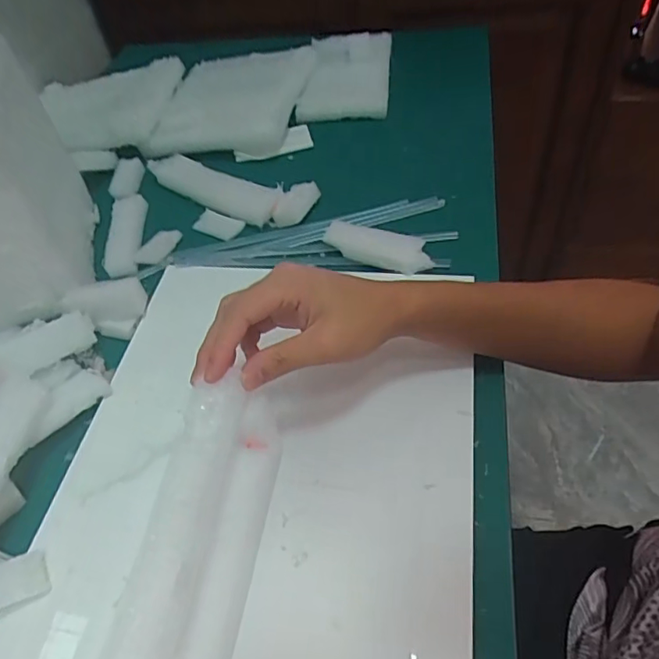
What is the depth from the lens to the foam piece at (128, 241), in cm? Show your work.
Edge pixels: (132, 195), (117, 277)
True span across the line of sight ≈ 9.1 cm
Span in the image = √((132 - 117)² + (277 - 195)²) = 83 px
Focal length ≈ 540 px
Depth = focal length × true span / span in the image = 540 × 9.1 / 83 = 59.2 cm
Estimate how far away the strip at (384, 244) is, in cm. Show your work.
Edge pixels: (323, 235), (433, 262)
True span across the line of sight ≈ 10.7 cm
Span in the image = √((433 - 323)² + (262 - 235)²) = 113 px
Depth = focal length × true span / span in the image = 540 × 10.7 / 113 = 51.1 cm
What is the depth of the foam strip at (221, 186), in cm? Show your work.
Edge pixels: (147, 165), (273, 210)
True span across the line of sight ≈ 14.9 cm
Span in the image = √((273 - 147)² + (210 - 165)²) = 134 px
Depth = focal length × true span / span in the image = 540 × 14.9 / 134 = 60.0 cm
